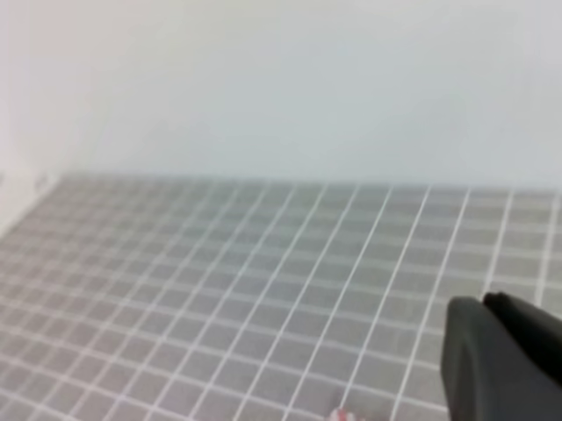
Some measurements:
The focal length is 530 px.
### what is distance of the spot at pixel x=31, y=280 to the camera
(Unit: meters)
0.840 m.

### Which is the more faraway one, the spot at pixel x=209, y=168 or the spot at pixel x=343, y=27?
The spot at pixel x=209, y=168.

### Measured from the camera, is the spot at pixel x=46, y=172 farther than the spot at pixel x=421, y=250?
Yes.

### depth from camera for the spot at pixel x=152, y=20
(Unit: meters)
0.717 m.

